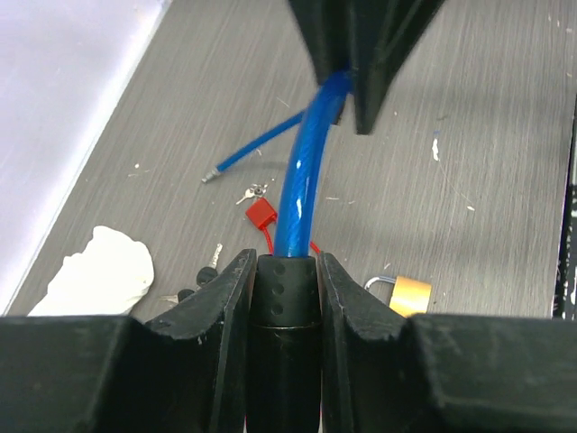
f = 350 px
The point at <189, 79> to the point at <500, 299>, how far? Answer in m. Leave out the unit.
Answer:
0.58
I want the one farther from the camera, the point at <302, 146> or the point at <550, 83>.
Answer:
point at <550, 83>
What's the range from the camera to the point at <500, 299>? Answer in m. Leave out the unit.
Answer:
0.39
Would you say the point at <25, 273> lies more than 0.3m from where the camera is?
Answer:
yep
